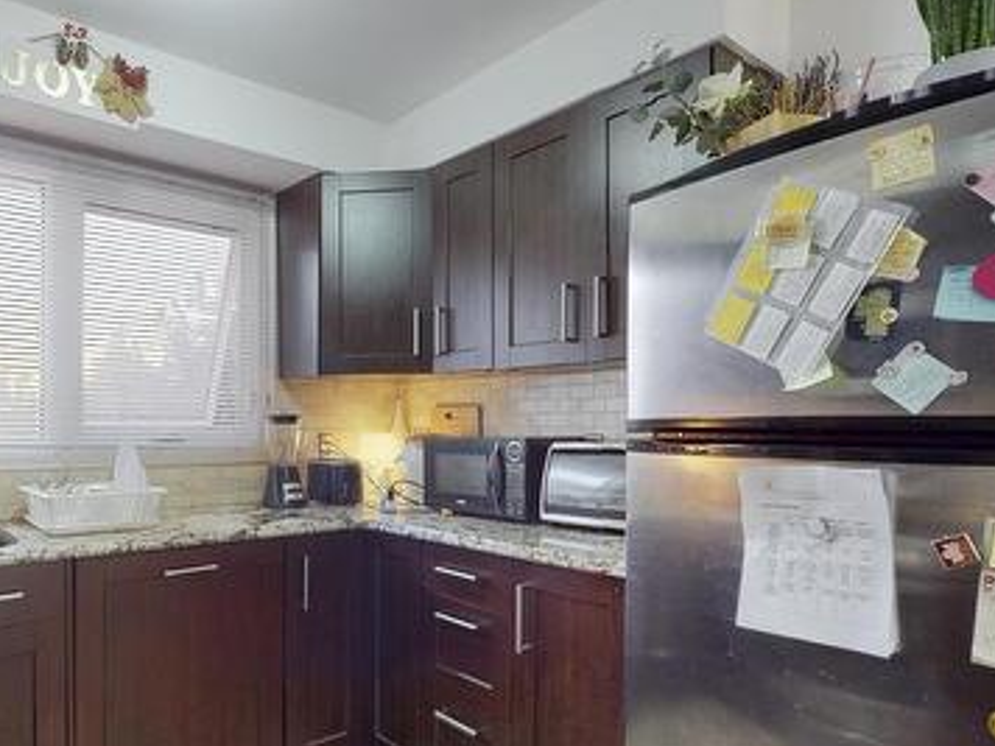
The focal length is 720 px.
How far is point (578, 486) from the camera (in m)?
2.043
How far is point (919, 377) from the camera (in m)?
0.955
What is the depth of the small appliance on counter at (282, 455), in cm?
283.8
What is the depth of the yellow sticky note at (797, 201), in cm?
108.8
